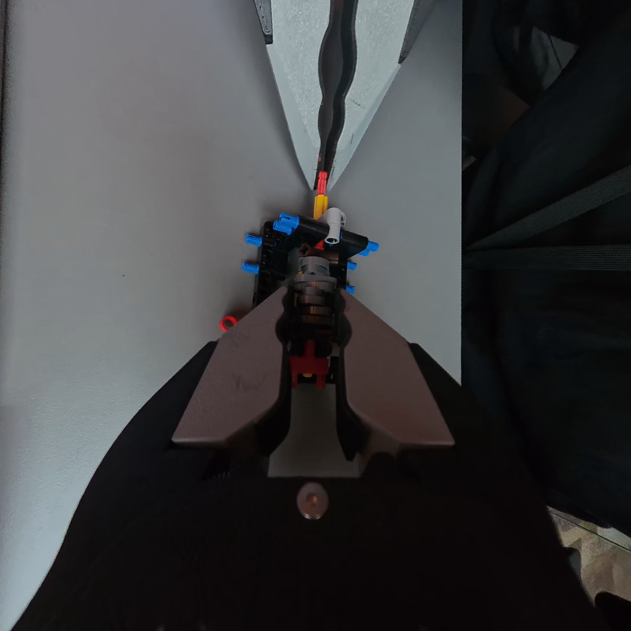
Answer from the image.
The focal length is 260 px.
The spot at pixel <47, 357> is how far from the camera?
Depth: 0.109 meters.
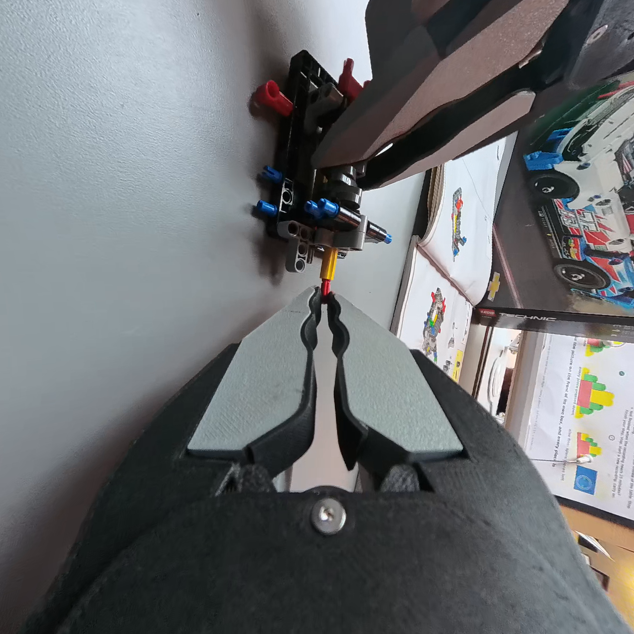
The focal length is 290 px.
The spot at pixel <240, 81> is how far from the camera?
Depth: 0.128 meters.
